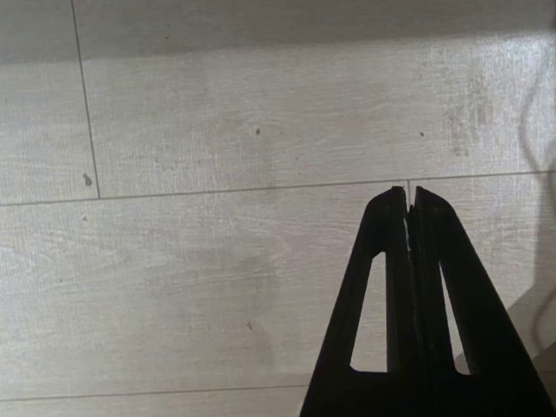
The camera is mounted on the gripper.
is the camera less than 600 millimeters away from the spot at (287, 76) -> Yes
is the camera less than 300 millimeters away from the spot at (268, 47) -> No
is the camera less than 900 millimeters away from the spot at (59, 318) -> Yes
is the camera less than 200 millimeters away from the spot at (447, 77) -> No
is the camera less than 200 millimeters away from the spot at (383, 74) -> No
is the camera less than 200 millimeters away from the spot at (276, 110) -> No
